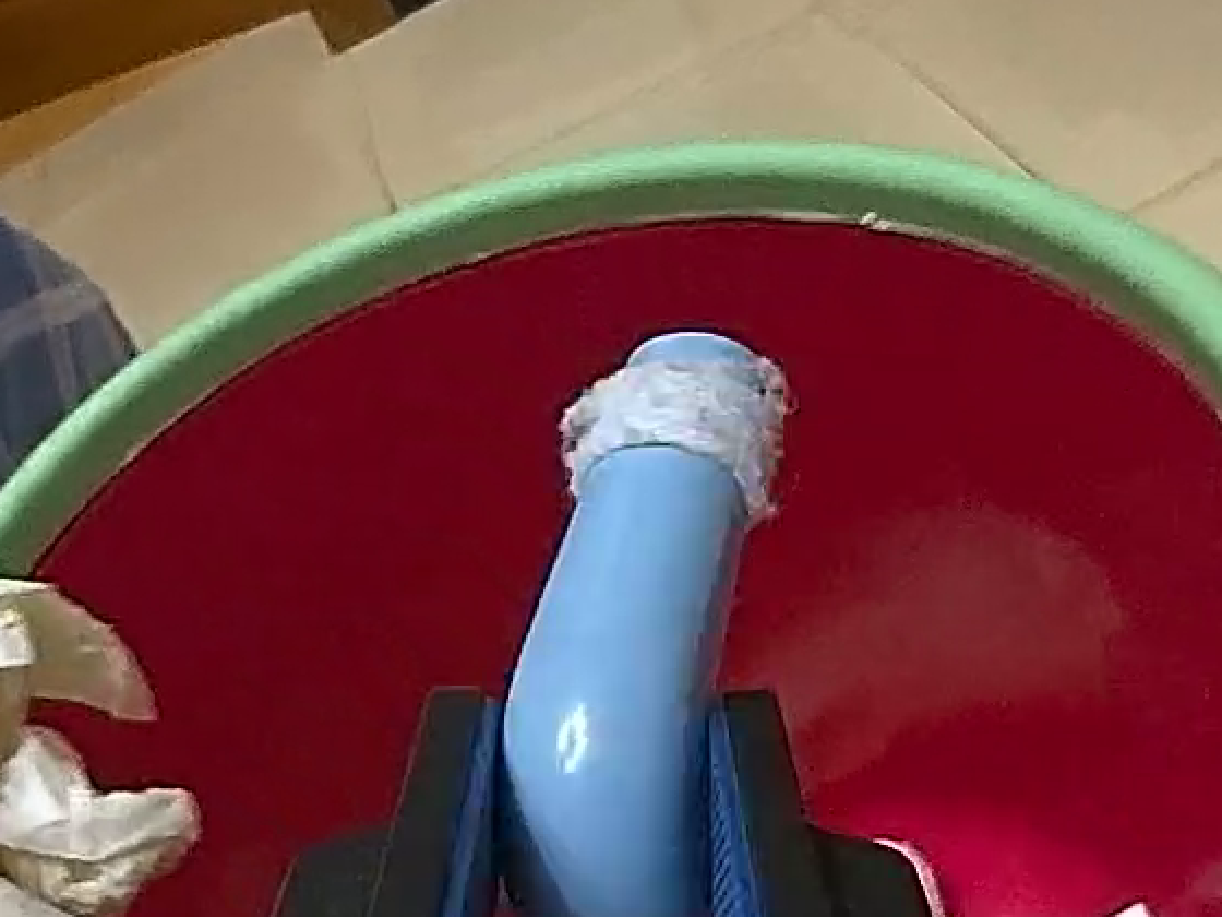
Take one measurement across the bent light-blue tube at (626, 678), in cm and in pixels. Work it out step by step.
Actual size ≈ 1.8 cm
Opposite edges: (516, 665), (715, 690)
Size in the image = √((715 - 516)² + (690 - 665)²) = 201 px
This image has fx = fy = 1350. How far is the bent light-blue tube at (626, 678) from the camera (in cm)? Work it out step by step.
Distance = focal length × actual size / size in the image = 1350 × 1.8 / 201 = 12.1 cm
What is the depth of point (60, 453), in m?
0.239
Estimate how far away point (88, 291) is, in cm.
48.3
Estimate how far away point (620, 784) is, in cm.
11.0
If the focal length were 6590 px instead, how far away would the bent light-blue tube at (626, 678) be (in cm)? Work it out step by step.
Distance = focal length × actual size / size in the image = 6590 × 1.8 / 201 = 59.0 cm
